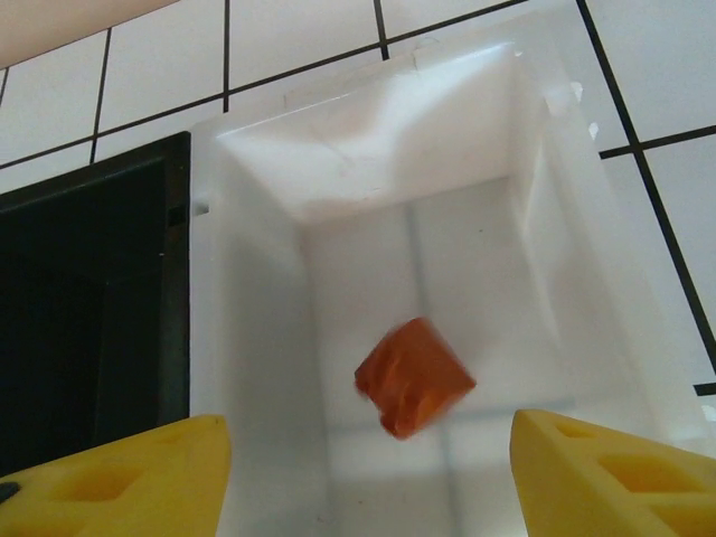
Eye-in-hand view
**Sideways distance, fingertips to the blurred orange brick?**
It comes to 1.8 cm to the right.

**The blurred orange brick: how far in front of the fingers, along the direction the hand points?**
5.9 cm in the pointing direction.

